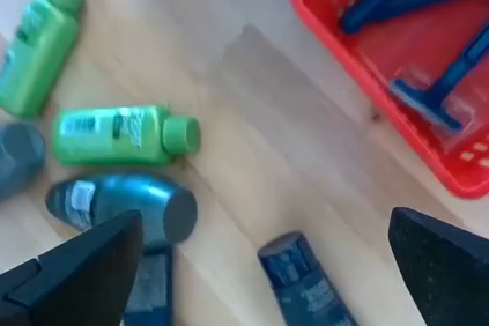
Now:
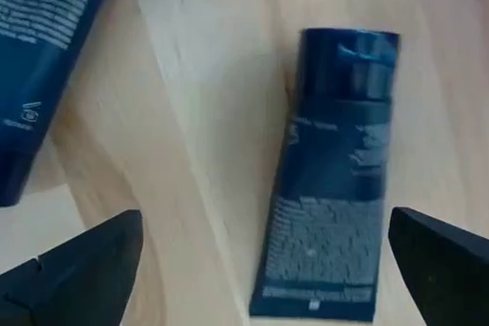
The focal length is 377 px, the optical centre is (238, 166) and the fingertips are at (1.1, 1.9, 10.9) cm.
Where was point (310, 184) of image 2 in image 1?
out of view
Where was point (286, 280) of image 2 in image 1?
out of view
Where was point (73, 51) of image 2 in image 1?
[169, 303]
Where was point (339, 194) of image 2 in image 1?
out of view
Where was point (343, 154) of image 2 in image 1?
[304, 309]
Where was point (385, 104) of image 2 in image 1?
[310, 274]
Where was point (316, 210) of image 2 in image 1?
out of view
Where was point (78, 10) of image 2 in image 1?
[164, 283]
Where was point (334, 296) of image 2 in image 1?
out of view
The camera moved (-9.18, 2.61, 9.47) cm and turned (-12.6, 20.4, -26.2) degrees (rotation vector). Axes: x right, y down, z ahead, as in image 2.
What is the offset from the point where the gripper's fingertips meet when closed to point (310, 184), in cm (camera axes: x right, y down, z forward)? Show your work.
Same point in image 1: out of view, so can't triangulate
Depth ~ 11.3 cm
Right of the camera = (x - centre x) * depth / focal length = (310 - 238) * 11.3 / 377 = 2.2 cm
Down from the camera = (y - centre y) * depth / focal length = (184 - 166) * 11.3 / 377 = 0.5 cm
From the fingertips = (right, down, depth) - fingertips = (2.2, 0.5, 11.3) - (1.1, 1.9, 10.9) = (1.1, -1.4, 0.4) cm
If I closed now, would that point be between the fingertips? maybe
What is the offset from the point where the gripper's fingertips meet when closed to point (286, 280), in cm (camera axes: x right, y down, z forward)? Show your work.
Same point in image 1: out of view, so can't triangulate
Depth ~ 13.0 cm
Right of the camera = (x - centre x) * depth / focal length = (286 - 238) * 13.0 / 377 = 1.7 cm
Down from the camera = (y - centre y) * depth / focal length = (280 - 166) * 13.0 / 377 = 3.9 cm
From the fingertips = (right, down, depth) - fingertips = (1.7, 3.9, 13.0) - (1.1, 1.9, 10.9) = (0.6, 2.0, 2.1) cm
If I closed now, would that point be between the fingertips? no
